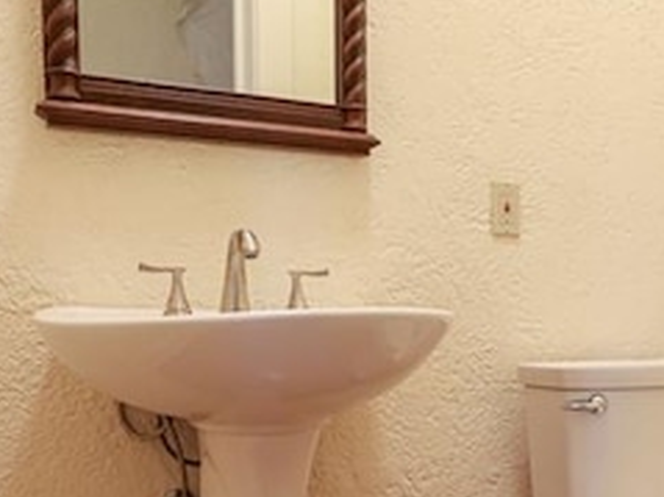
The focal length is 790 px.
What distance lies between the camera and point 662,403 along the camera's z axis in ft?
4.24

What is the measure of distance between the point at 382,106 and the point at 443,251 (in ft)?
0.87

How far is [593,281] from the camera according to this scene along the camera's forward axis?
152cm

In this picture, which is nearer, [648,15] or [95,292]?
[95,292]

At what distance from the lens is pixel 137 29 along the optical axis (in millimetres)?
1282

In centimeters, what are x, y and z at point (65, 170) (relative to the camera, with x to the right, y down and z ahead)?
(-37, -10, 123)

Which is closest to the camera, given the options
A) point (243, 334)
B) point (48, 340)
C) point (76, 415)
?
point (243, 334)

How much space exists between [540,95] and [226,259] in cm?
69

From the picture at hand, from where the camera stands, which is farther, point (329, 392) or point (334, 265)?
point (334, 265)

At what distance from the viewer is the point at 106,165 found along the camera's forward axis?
1245 mm

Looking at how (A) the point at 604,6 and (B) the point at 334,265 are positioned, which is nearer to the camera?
(B) the point at 334,265

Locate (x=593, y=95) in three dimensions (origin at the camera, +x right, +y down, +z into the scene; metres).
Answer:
(0.52, -0.29, 1.56)

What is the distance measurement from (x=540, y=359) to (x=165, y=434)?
2.28ft

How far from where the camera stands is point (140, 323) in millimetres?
849

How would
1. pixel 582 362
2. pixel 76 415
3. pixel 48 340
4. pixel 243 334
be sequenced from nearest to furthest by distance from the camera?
pixel 243 334, pixel 48 340, pixel 76 415, pixel 582 362

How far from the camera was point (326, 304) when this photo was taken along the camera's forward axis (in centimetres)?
133

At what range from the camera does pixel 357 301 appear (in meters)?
1.34

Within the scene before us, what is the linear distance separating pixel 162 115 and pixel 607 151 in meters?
0.84

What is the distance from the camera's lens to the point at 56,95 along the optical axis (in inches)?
47.8

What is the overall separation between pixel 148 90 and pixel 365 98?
34 cm

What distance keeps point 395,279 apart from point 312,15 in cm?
44

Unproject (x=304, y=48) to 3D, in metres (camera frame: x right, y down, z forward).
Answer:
(-0.03, -0.31, 1.37)

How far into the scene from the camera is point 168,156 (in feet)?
4.18
